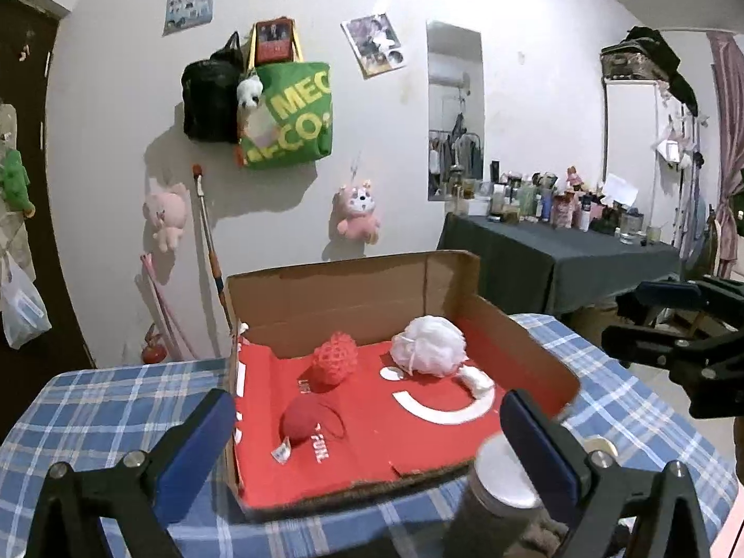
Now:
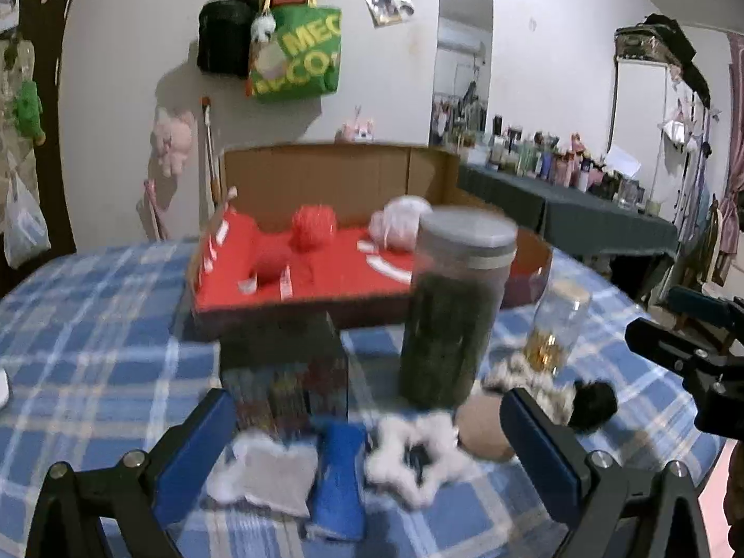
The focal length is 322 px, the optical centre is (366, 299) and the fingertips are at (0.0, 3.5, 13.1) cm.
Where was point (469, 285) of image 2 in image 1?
[514, 521]
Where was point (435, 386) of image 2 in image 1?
out of view
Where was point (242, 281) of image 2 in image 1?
[276, 449]
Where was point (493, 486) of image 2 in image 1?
out of view
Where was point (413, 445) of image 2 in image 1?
out of view
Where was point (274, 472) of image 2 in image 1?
out of view
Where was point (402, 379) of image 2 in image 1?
[448, 553]
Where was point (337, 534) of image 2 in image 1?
out of view
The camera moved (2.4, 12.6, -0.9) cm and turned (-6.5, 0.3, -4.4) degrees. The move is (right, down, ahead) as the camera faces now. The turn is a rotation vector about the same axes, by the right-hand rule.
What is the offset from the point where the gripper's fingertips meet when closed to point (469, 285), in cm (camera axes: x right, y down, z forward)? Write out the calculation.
In image 1: (514, 521)
Lens distortion: too large to triangulate
Estimated depth ≈ 16.1 cm
Right of the camera = (x - centre x) · depth / focal length = (469 - 366) · 16.1 / 322 = 5.2 cm
Down from the camera = (y - centre y) · depth / focal length = (285 - 299) · 16.1 / 322 = -0.7 cm
From the fingertips = (right, down, depth) - fingertips = (5.2, -0.7, 16.1) - (0.0, 3.5, 13.1) = (5.2, -4.2, 3.0) cm
Would the fingertips close on that exact spot? no
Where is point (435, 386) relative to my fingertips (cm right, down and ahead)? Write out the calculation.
In image 1: out of view, so can't triangulate
Estimated depth ≈ 20.1 cm
Right of the camera ≈ 4.5 cm
Down from the camera ≈ 5.7 cm
From the fingertips = (right, down, depth) - fingertips = (4.5, 5.7, 20.1) - (0.0, 3.5, 13.1) = (4.5, 2.2, 7.0) cm
Would the fingertips close on that exact spot? no
